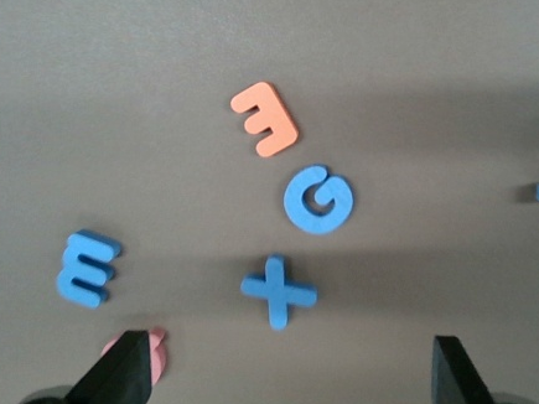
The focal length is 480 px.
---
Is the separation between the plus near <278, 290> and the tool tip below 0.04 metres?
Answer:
Nope.
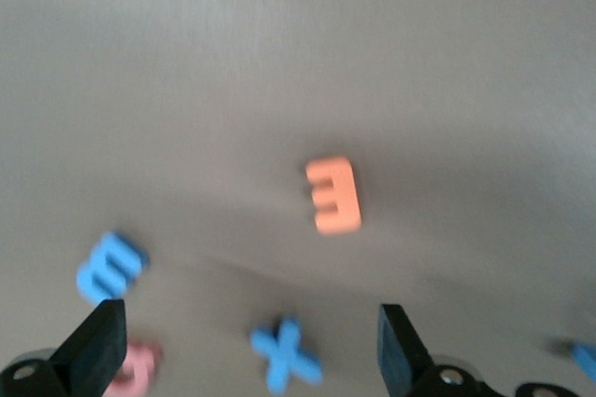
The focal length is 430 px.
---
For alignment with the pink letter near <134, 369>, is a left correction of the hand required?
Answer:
Yep.
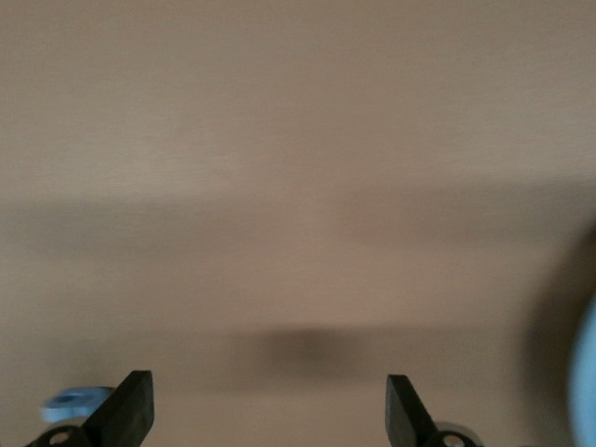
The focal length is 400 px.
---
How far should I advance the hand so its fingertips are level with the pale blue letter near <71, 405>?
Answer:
0.047 metres.
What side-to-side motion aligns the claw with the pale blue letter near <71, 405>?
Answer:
0.111 metres to the left.
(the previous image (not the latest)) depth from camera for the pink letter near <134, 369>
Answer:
0.227 metres.
